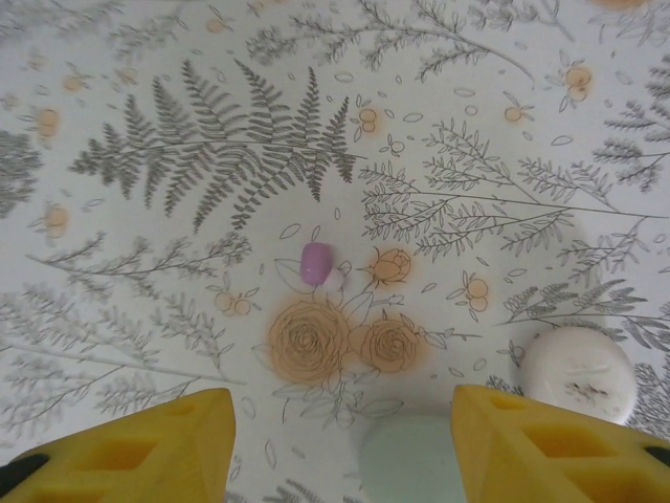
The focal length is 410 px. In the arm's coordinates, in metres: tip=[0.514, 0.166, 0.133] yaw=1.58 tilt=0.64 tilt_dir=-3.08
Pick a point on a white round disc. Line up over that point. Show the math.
White round disc: pixel (578, 374)
Where the gripper would land: (350, 368)
Error right in the picture ~ 0.101 m
Error up in the picture ~ -0.003 m
Picture right, in the arm's axes = (cos(yaw), sin(yaw)) = (cos(1.58), sin(1.58)) = (-0.009, 1.000)
Picture up, in the arm's axes = (-sin(yaw), cos(yaw)) = (-1.000, -0.009)
Move = error right * picture right + error up * picture up = 0.101 * (-0.009, 1.000) + (-0.003) * (-1.000, -0.009) = (0.002, 0.101) m
Goal = tip + move = (0.514, 0.166) + (0.002, 0.101) = (0.516, 0.267) m
Distance to move = sqrt(0.002**2 + 0.101**2) = 0.101 m
Lined up to begin with (within 0.02 m)? 0.101 >= 0.02, so no
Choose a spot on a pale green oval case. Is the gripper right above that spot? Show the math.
Pale green oval case: pixel (414, 460)
Where the gripper would land: (350, 368)
Error right in the picture ~ 0.027 m
Error up in the picture ~ -0.037 m
Picture right, in the arm's axes = (cos(yaw), sin(yaw)) = (cos(1.58), sin(1.58)) = (-0.009, 1.000)
Picture up, in the arm's axes = (-sin(yaw), cos(yaw)) = (-1.000, -0.009)
Move = error right * picture right + error up * picture up = 0.027 * (-0.009, 1.000) + (-0.037) * (-1.000, -0.009) = (0.037, 0.027) m
Goal = tip + move = (0.514, 0.166) + (0.037, 0.027) = (0.551, 0.193) m
Distance to move = sqrt(0.037**2 + 0.027**2) = 0.046 m
Lined up (within 0.02 m)? 0.046 >= 0.02, so no
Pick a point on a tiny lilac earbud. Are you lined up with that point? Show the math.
Tiny lilac earbud: pixel (315, 263)
Where the gripper would land: (350, 368)
Error right in the picture ~ -0.015 m
Error up in the picture ~ 0.051 m
Picture right, in the arm's axes = (cos(yaw), sin(yaw)) = (cos(1.58), sin(1.58)) = (-0.009, 1.000)
Picture up, in the arm's axes = (-sin(yaw), cos(yaw)) = (-1.000, -0.009)
Move = error right * picture right + error up * picture up = -0.015 * (-0.009, 1.000) + 0.051 * (-1.000, -0.009) = (-0.051, -0.015) m
Goal = tip + move = (0.514, 0.166) + (-0.051, -0.015) = (0.463, 0.151) m
Distance to move = sqrt((-0.051)**2 + (-0.015)**2) = 0.053 m
Lined up (within 0.02 m)? 0.053 >= 0.02, so no
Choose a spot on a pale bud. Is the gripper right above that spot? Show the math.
Pale bud: pixel (334, 279)
Where the gripper would land: (350, 368)
Error right in the picture ~ -0.007 m
Error up in the picture ~ 0.044 m
Picture right, in the arm's axes = (cos(yaw), sin(yaw)) = (cos(1.58), sin(1.58)) = (-0.009, 1.000)
Picture up, in the arm's axes = (-sin(yaw), cos(yaw)) = (-1.000, -0.009)
Move = error right * picture right + error up * picture up = -0.007 * (-0.009, 1.000) + 0.044 * (-1.000, -0.009) = (-0.044, -0.007) m
Goal = tip + move = (0.514, 0.166) + (-0.044, -0.007) = (0.470, 0.159) m
Distance to move = sqrt((-0.044)**2 + (-0.007)**2) = 0.045 m
Lined up (within 0.02 m)? 0.045 >= 0.02, so no
